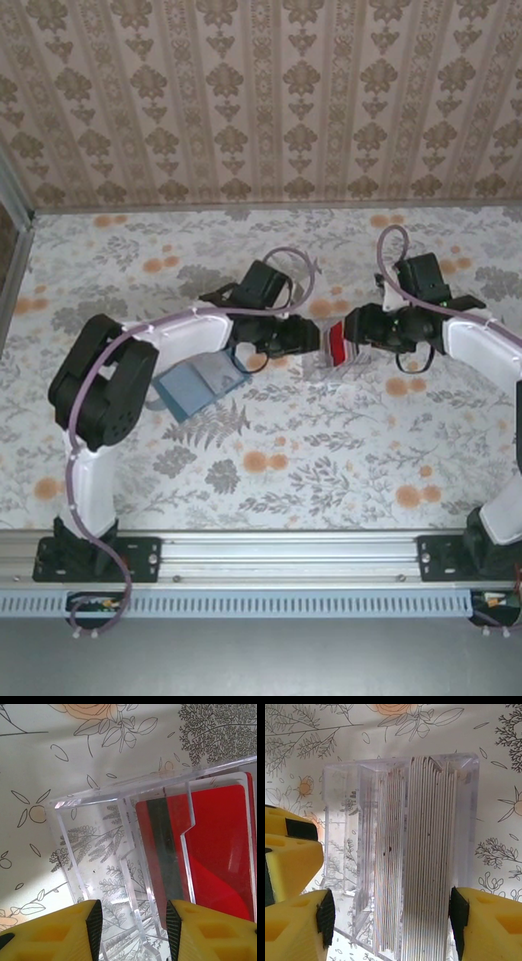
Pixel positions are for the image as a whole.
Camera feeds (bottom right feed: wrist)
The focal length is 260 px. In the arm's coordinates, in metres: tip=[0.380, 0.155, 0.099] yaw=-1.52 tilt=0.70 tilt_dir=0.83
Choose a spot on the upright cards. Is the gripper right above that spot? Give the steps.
Upright cards: pixel (417, 855)
Spot straight below the gripper: (415, 886)
Error right in the image ≈ 0.002 m
Error up in the image ≈ 0.014 m
Image right, in the arm's axes = (cos(yaw), sin(yaw)) = (cos(-1.52), sin(-1.52)) = (0.051, -0.999)
Image up, in the arm's axes = (-sin(yaw), cos(yaw)) = (0.999, 0.051)
Move = error right × image right + error up × image up = 0.002 × (0.051, -0.999) + 0.014 × (0.999, 0.051) = (0.014, -0.001) m
Target = tip + move = (0.380, 0.155) + (0.014, -0.001) = (0.394, 0.154) m
Length of the move = √(0.014² + (-0.001)²) = 0.014 m
Lined up (within 0.02 m)? 0.014 < 0.02, so yes
